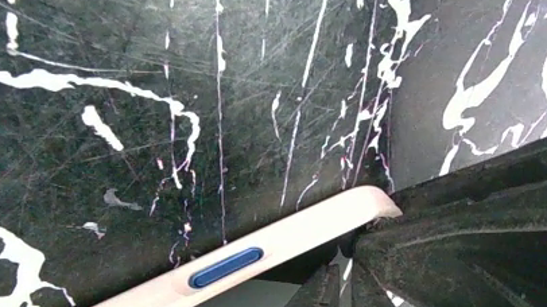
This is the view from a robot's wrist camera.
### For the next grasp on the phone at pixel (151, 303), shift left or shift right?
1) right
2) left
2) left

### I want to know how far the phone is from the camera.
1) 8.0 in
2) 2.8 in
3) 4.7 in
3) 4.7 in

